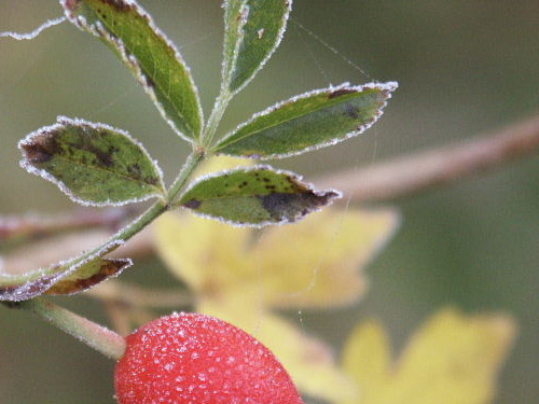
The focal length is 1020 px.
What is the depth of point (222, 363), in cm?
9.8
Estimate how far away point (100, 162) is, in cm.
10.1
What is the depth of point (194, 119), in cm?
10.3
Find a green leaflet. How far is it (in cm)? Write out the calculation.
Position in the image: (308, 122)
Edge pixels: (213, 150), (397, 85)
Span in pixels = √((397 − 213)² + (150 − 85)²) = 195 px
Physical span ≈ 1.9 cm
Distance from the camera = focal length × physical span ÷ span in pixels = 1020 × 1.9 ÷ 195 = 9.9 cm
